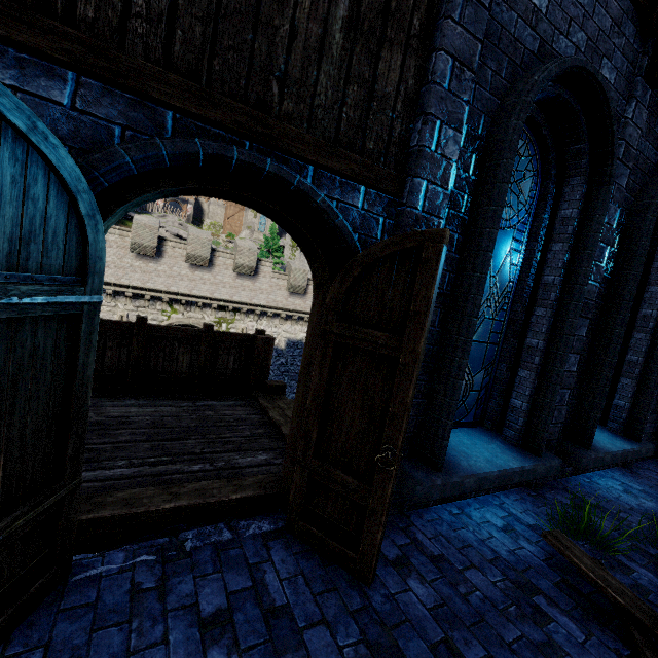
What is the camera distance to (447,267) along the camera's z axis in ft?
10.2

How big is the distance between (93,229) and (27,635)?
223 cm

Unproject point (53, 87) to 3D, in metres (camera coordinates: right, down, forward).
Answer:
(-1.44, -1.26, 1.72)

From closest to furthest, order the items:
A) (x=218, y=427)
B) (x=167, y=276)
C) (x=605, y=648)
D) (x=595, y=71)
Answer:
(x=605, y=648)
(x=595, y=71)
(x=218, y=427)
(x=167, y=276)

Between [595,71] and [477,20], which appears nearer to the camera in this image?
[477,20]

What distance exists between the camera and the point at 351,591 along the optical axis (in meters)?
2.41

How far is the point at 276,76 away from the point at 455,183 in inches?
68.3

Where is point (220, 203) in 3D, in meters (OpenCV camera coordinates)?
(-21.12, -24.52, 64.06)

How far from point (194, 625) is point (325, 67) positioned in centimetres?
373

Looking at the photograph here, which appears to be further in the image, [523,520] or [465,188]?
[523,520]

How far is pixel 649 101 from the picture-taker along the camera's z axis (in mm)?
4109

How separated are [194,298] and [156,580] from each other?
21.2 m

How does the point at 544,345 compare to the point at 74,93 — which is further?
the point at 544,345

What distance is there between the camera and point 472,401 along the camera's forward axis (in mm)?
4293

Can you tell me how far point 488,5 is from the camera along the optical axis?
2709 mm

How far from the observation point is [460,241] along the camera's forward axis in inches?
123

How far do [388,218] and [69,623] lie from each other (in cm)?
343

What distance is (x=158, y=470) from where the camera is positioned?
339 centimetres

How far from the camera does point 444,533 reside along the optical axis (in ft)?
10.7

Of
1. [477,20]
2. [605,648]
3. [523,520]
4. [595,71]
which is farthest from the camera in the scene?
[523,520]

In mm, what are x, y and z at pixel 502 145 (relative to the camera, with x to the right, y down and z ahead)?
(1528, -1619, 2902)

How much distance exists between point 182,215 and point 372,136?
6764cm

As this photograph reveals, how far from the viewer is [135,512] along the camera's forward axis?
2682mm
